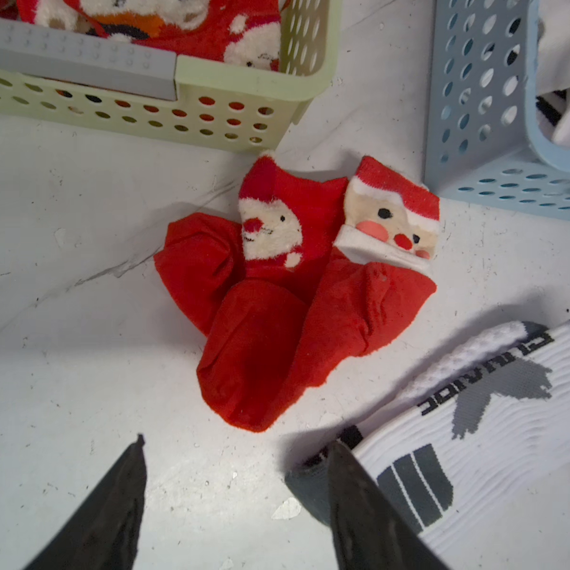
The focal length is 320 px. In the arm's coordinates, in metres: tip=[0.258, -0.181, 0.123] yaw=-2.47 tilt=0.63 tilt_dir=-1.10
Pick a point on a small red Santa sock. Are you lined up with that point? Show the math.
Small red Santa sock: at (291, 210)
Where the gripper would land if lowered vertically: (222, 409)
Gap right in the image ≈ 0.042 m
Gap up in the image ≈ 0.103 m
Image right, in the arm's axes = (cos(yaw), sin(yaw)) = (cos(-2.47), sin(-2.47)) = (-0.783, -0.622)
Image up, in the arm's axes = (-sin(yaw), cos(yaw)) = (0.622, -0.783)
Move = gap right × image right + gap up × image up = 0.042 × (-0.783, -0.622) + 0.103 × (0.622, -0.783) = (0.031, -0.107) m
Goal = tip + move = (0.258, -0.181) + (0.031, -0.107) = (0.289, -0.288) m
Distance to move = √(0.031² + (-0.107)²) = 0.111 m
Lined up (within 0.02 m)? 0.111 ≥ 0.02, so no
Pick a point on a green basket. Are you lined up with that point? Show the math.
Green basket: at (234, 109)
Where the gripper would land if lowered vertically: (222, 409)
Gap right in the image ≈ 0.003 m
Gap up in the image ≈ 0.139 m
Image right, in the arm's axes = (cos(yaw), sin(yaw)) = (cos(-2.47), sin(-2.47)) = (-0.783, -0.622)
Image up, in the arm's axes = (-sin(yaw), cos(yaw)) = (0.622, -0.783)
Move = gap right × image right + gap up × image up = 0.003 × (-0.783, -0.622) + 0.139 × (0.622, -0.783) = (0.084, -0.111) m
Goal = tip + move = (0.258, -0.181) + (0.084, -0.111) = (0.342, -0.292) m
Distance to move = √(0.084² + (-0.111)²) = 0.139 m
Lined up (within 0.02 m)? 0.139 ≥ 0.02, so no
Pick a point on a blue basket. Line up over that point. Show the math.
Blue basket: at (493, 163)
Where the gripper would land if lowered vertically: (222, 409)
Gap right in the image ≈ 0.139 m
Gap up in the image ≈ 0.117 m
Image right, in the arm's axes = (cos(yaw), sin(yaw)) = (cos(-2.47), sin(-2.47)) = (-0.783, -0.622)
Image up, in the arm's axes = (-sin(yaw), cos(yaw)) = (0.622, -0.783)
Move = gap right × image right + gap up × image up = 0.139 × (-0.783, -0.622) + 0.117 × (0.622, -0.783) = (-0.036, -0.178) m
Goal = tip + move = (0.258, -0.181) + (-0.036, -0.178) = (0.222, -0.359) m
Distance to move = √((-0.036)² + (-0.178)²) = 0.182 m
Already lined up (within 0.02 m)? 0.182 ≥ 0.02, so no
